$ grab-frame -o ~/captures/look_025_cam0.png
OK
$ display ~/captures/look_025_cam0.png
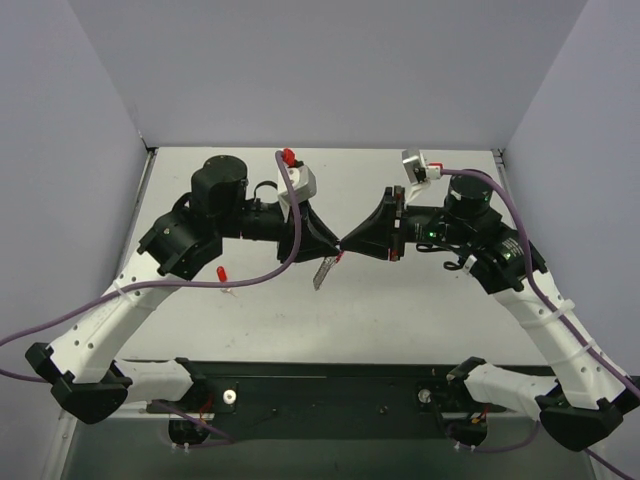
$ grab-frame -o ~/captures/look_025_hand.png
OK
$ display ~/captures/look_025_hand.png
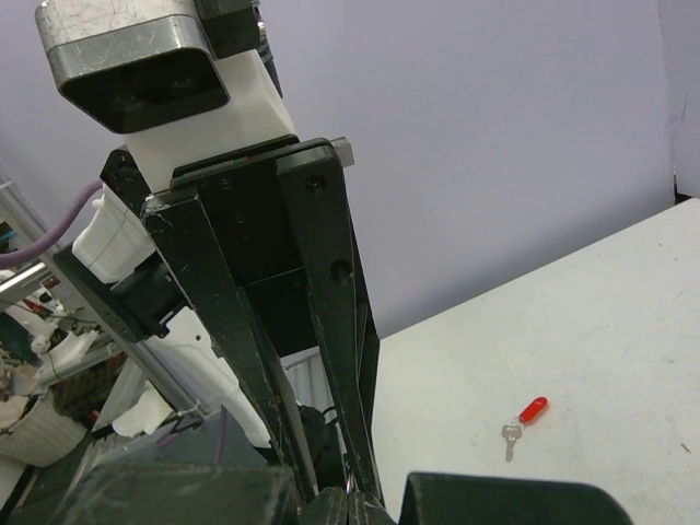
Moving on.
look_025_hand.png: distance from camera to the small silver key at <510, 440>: 52.7 centimetres
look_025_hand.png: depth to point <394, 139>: 69.6 centimetres
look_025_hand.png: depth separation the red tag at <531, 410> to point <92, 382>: 66.1 centimetres
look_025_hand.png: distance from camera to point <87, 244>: 40.6 centimetres
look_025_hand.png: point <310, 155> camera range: 13.5 centimetres
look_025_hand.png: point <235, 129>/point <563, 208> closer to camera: point <235, 129>
